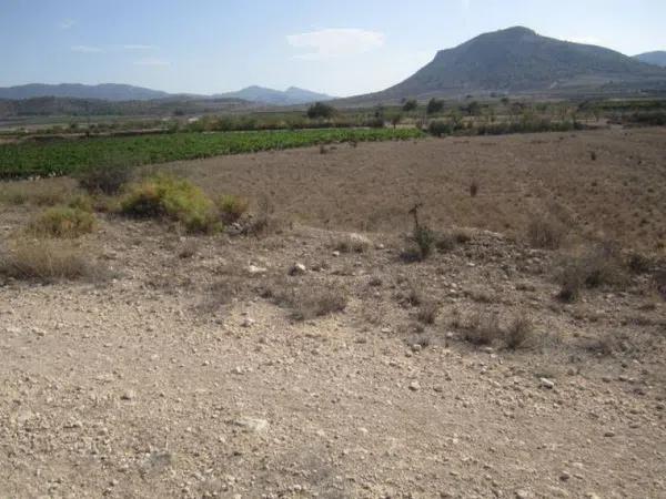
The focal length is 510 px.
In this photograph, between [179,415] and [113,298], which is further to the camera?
[113,298]

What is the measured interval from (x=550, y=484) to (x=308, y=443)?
172cm

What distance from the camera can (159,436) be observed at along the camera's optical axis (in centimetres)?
392

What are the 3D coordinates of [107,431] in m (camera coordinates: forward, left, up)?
(3.96, 1.74, -1.41)

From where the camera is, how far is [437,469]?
3621mm

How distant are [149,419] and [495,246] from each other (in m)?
7.24

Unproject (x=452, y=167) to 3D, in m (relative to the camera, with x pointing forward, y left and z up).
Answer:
(36.56, -8.51, 5.82)

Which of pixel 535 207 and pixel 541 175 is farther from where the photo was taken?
pixel 541 175

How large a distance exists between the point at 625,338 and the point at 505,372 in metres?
1.81

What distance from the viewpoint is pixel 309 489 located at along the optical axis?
3.41 m

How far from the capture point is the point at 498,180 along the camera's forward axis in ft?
101

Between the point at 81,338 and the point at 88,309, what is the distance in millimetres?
903

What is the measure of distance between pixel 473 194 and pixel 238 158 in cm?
3017

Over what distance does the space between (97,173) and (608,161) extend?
1396 inches

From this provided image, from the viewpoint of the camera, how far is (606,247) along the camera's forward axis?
8.76 metres

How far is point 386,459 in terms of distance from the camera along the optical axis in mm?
3723

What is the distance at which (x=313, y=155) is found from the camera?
49.9m

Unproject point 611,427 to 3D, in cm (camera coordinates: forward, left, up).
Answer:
(416, -225, -144)

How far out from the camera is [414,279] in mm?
7906

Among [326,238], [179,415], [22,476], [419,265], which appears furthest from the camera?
[326,238]

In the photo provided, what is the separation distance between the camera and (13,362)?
16.6ft

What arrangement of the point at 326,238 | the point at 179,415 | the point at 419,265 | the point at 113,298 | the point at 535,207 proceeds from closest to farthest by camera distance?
the point at 179,415
the point at 113,298
the point at 419,265
the point at 326,238
the point at 535,207
